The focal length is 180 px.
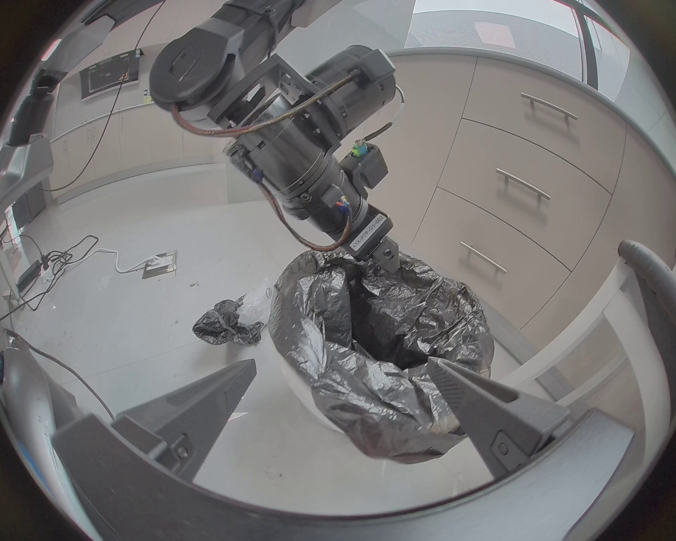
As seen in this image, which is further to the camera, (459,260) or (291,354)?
(459,260)

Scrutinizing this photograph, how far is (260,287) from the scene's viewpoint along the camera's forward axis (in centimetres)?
38.0

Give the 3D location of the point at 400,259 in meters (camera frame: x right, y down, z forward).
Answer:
(0.090, -0.017, 0.255)

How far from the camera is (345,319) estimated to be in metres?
0.211

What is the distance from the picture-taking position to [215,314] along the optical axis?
0.282m

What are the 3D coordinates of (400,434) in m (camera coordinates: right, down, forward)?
(0.040, 0.105, 0.089)

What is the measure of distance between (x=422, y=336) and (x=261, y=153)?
0.231 metres

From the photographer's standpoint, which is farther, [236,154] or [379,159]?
[379,159]

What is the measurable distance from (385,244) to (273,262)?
0.481m

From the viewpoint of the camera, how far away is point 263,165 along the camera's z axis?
10.1 centimetres

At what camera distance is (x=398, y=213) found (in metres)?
0.630

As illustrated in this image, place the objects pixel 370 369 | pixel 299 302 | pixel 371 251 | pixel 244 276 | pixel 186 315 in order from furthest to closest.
pixel 244 276 > pixel 186 315 > pixel 371 251 > pixel 299 302 > pixel 370 369

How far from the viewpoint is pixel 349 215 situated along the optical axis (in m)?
0.153

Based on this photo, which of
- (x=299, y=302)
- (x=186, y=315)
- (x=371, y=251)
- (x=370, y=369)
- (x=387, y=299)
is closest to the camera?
(x=370, y=369)

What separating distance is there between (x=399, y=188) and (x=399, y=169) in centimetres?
6.5

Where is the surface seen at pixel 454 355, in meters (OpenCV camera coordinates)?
(0.108, 0.080, 0.143)

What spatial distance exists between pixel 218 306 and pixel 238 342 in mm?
76

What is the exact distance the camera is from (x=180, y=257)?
491 mm

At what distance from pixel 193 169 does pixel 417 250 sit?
2181mm

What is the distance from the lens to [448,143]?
0.414 meters

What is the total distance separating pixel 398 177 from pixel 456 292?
1.705 ft

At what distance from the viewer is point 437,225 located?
0.529m
